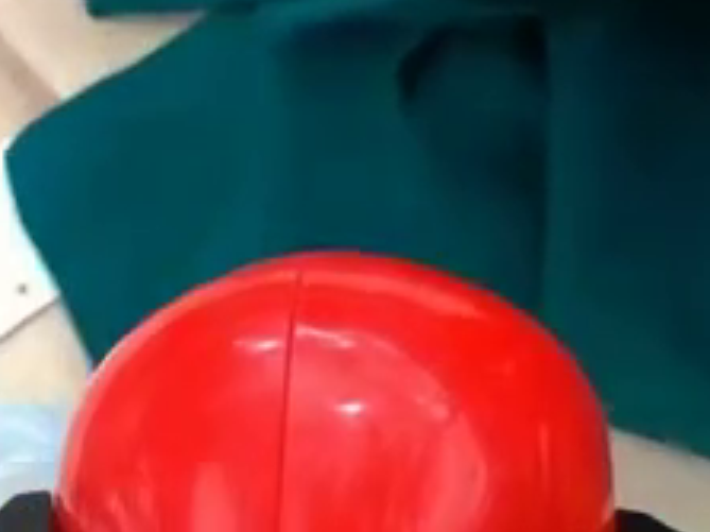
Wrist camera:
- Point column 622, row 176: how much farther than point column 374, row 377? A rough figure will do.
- 11 cm
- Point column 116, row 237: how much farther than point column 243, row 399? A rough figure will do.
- 16 cm
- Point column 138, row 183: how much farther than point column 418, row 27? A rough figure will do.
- 4 cm
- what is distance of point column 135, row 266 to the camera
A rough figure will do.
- 24 cm
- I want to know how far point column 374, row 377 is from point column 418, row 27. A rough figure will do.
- 13 cm
